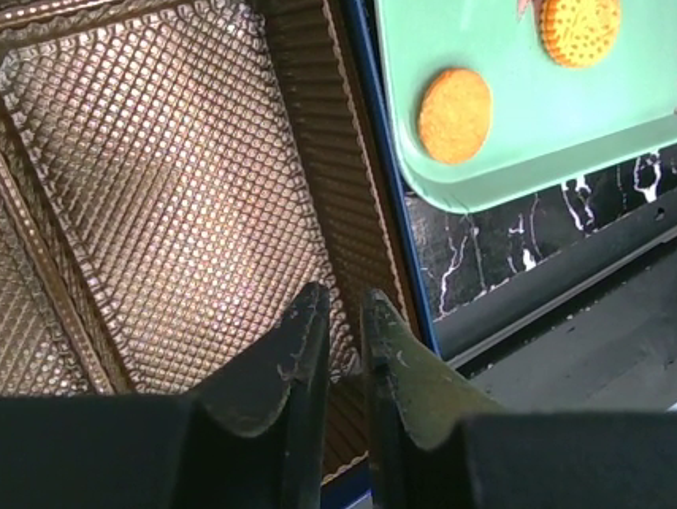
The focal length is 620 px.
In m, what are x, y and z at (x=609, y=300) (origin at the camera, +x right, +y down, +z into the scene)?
(0.170, 0.029, 0.384)

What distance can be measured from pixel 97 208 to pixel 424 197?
135 mm

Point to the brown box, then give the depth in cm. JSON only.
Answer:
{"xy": [149, 148], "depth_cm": 21.2}

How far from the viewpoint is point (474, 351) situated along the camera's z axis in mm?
348

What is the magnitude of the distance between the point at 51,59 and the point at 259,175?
80 mm

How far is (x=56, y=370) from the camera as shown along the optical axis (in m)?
0.220

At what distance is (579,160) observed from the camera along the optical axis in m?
0.324

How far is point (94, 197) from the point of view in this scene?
208mm

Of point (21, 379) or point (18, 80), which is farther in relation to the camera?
point (21, 379)

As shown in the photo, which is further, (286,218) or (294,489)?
(286,218)

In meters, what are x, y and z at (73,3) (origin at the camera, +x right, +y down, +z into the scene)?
(-0.066, -0.062, 0.151)

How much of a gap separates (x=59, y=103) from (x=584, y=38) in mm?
241

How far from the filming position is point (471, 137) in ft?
0.941

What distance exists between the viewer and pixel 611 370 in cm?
39.8

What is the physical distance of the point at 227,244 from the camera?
0.775ft

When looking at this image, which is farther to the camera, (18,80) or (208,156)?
(208,156)

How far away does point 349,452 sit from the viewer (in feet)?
0.771

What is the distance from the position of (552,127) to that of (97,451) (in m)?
0.320
